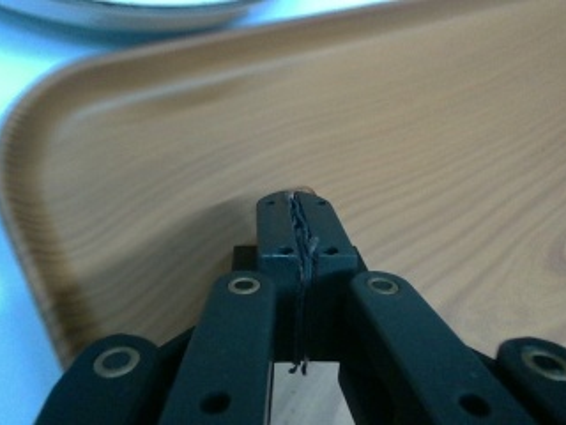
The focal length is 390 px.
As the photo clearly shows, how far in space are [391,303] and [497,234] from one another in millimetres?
107

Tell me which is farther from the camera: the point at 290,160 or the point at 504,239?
the point at 504,239

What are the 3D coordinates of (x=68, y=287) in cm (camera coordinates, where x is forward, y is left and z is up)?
(8.9, 5.2, -1.8)

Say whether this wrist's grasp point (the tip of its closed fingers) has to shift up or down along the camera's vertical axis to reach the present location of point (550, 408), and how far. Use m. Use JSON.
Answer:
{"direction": "down", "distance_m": 0.017}

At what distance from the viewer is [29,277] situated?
0.08 meters

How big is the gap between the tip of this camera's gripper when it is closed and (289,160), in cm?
2.8

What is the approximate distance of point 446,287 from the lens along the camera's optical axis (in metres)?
0.14

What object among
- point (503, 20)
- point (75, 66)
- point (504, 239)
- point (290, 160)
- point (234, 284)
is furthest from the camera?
point (503, 20)

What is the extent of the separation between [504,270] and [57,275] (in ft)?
0.49

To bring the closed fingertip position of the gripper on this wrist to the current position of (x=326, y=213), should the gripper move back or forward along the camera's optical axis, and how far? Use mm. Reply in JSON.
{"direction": "back", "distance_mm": 22}

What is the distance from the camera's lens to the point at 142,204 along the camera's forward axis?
0.341 ft

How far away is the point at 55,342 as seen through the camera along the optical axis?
3.11 inches

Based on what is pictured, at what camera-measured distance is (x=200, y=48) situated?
11.7 centimetres

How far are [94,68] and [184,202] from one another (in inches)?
1.73

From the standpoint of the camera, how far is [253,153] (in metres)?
0.12

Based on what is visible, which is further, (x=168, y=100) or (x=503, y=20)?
(x=503, y=20)

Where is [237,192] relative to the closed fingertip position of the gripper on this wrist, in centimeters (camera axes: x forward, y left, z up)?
(0.3, 1.5, 1.4)

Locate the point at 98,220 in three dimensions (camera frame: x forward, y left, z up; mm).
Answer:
(98, 49, -2)

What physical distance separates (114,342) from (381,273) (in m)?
0.05

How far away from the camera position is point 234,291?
70 mm

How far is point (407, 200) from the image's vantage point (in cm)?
14.1

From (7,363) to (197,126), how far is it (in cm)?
7.9

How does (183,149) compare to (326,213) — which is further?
(183,149)

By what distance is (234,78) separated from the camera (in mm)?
129

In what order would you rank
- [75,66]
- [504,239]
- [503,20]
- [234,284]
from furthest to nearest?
[503,20] > [504,239] > [75,66] > [234,284]

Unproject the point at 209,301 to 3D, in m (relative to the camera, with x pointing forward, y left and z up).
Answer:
(0.066, 0.013, -0.016)

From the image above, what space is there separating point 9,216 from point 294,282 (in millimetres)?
65
